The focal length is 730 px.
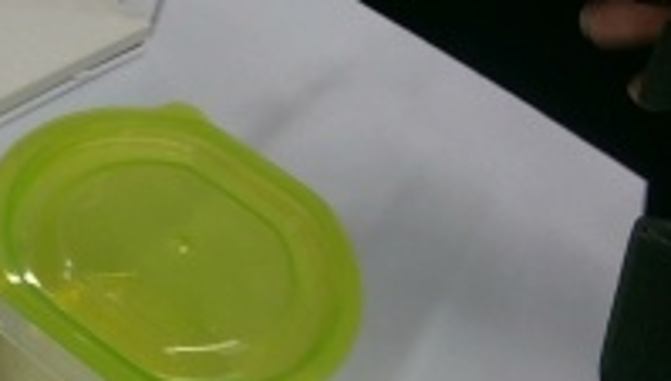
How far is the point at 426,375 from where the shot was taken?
0.287 m

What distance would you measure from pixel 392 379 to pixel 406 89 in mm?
221

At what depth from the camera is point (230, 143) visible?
230 mm

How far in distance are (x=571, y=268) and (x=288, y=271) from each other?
0.224 m

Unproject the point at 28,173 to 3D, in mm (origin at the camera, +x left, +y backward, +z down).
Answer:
(80, -182, -5)

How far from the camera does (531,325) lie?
342mm

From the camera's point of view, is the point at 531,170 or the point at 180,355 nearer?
the point at 180,355

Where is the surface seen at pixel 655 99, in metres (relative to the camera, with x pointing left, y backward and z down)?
(-0.071, -0.186, -0.021)

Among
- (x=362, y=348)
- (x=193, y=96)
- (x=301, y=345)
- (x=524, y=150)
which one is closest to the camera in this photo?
(x=301, y=345)

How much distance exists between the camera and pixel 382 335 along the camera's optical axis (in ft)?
0.959

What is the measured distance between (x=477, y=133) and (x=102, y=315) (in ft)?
1.071

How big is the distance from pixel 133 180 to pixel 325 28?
28.7cm

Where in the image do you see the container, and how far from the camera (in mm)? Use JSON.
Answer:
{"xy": [173, 274], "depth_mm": 186}

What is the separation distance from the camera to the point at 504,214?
0.403 metres

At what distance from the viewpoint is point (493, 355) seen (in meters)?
0.315

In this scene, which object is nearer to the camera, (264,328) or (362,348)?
(264,328)

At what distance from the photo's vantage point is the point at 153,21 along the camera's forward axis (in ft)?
1.166

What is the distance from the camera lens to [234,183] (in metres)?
0.222
